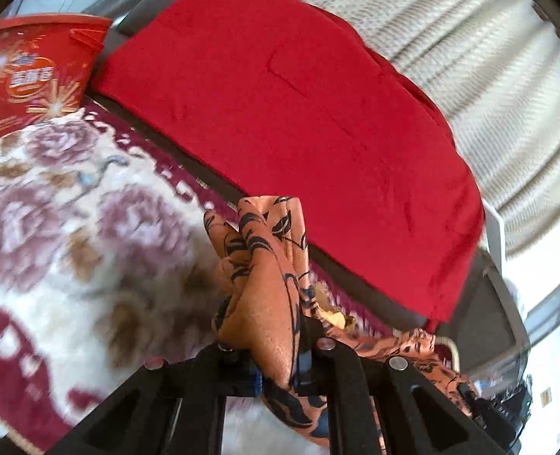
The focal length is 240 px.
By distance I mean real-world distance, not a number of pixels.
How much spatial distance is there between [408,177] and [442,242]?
0.718 feet

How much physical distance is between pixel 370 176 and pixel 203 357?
493mm

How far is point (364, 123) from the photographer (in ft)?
1.530

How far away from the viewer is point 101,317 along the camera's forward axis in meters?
0.166

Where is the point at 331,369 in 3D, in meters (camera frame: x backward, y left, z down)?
(-0.067, -0.018, 0.047)

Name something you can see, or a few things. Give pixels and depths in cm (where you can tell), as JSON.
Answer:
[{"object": "floral blanket", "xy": [62, 224]}, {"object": "red folded cloth", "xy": [292, 108], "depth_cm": 43.6}, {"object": "red printed box", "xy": [23, 77]}]

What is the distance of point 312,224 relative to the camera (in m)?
0.470

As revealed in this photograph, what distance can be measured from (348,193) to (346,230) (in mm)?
79

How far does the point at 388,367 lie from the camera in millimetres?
64

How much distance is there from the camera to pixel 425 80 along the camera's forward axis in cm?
56.0

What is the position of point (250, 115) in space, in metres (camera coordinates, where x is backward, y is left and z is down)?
(-0.421, 0.055, -0.219)

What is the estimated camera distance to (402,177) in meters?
0.497

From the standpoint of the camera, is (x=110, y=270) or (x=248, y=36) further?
(x=248, y=36)

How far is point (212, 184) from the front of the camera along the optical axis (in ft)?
1.408

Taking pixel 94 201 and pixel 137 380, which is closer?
pixel 137 380

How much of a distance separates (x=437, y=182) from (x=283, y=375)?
0.636 metres

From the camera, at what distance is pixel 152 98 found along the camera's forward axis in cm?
36.7

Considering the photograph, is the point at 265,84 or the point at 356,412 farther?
the point at 265,84
